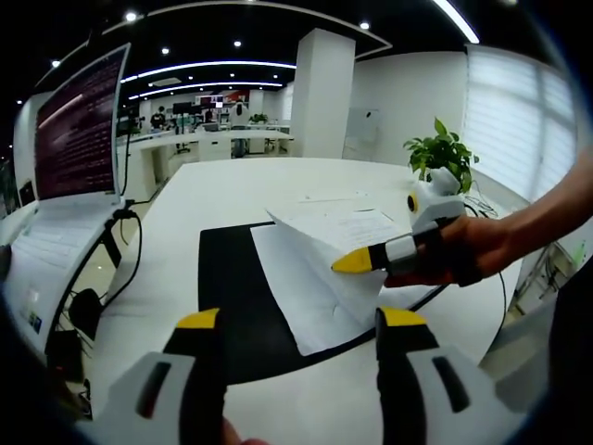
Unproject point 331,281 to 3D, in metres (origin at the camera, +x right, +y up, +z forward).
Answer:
(0.041, -0.075, 0.238)

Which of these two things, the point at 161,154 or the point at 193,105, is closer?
the point at 161,154

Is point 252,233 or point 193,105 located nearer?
point 252,233

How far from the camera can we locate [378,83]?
8.600ft

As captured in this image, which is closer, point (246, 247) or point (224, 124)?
point (246, 247)

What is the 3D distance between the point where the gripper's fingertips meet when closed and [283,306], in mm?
149

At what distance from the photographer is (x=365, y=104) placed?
302.7 cm

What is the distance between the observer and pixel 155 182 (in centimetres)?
248.9

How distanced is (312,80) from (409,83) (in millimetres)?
1525

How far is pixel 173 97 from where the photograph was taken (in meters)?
4.48

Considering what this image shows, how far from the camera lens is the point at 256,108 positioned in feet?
21.12

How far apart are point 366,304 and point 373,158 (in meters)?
3.42

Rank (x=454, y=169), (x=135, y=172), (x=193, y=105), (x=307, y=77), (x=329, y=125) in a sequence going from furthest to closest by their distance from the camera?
(x=193, y=105) → (x=329, y=125) → (x=307, y=77) → (x=135, y=172) → (x=454, y=169)

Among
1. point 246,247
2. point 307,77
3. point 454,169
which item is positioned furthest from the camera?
point 307,77

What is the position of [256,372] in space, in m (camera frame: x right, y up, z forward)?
(-0.048, -0.168, 0.167)

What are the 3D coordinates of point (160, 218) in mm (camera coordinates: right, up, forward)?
(-363, 11, 420)

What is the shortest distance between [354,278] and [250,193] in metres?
0.46

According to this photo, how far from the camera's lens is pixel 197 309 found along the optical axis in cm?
22.9

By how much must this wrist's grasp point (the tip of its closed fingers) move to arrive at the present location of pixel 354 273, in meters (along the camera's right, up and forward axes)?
(0.061, 0.000, 0.099)

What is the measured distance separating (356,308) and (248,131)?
10.353 feet

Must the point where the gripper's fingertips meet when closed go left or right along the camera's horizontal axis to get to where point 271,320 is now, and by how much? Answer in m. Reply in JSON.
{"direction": "left", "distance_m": 0.039}

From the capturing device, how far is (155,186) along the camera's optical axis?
2.27m

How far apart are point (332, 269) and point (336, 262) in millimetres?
11

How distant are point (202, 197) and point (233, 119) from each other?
4.21 metres

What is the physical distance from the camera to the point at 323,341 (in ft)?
0.68

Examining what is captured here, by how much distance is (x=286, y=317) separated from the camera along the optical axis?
0.24 meters

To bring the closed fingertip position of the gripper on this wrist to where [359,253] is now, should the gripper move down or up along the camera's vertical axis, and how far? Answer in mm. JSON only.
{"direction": "up", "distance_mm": 24}
